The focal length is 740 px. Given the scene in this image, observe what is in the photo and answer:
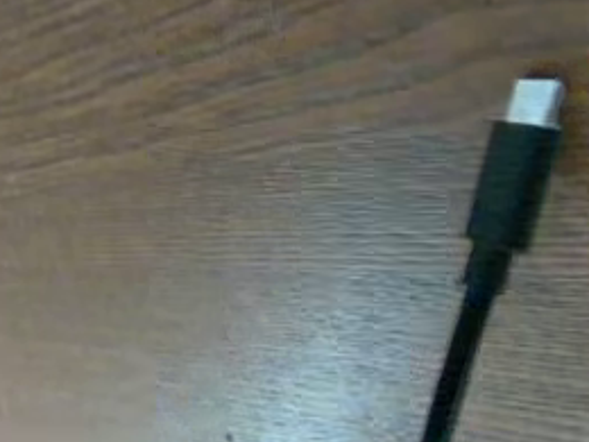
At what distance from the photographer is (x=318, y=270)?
15.6 centimetres

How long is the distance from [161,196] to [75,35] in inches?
1.78

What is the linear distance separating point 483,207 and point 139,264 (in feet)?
0.374

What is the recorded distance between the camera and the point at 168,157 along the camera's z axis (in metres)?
0.175

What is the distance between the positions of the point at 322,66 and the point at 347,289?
1.79 inches

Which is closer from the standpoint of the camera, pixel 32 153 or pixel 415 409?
pixel 415 409

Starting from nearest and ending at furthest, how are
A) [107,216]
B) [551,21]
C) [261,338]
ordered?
[551,21]
[261,338]
[107,216]

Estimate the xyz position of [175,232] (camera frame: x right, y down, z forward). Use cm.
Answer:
(-3.0, 0.3, 18.4)

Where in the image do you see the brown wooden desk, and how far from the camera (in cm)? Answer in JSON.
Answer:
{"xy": [30, 177], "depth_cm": 22.1}

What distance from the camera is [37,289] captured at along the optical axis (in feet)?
0.793

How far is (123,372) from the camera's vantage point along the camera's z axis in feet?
0.737

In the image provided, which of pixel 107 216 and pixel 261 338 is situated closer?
pixel 261 338

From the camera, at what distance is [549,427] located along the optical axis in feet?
0.432

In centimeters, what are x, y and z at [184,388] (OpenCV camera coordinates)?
(-3.1, 4.7, 20.5)

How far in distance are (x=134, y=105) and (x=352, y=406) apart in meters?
0.087

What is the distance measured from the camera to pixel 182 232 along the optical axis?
7.17 inches

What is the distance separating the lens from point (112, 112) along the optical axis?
18.4 centimetres

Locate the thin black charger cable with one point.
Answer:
[449, 393]

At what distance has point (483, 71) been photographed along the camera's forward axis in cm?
11.8
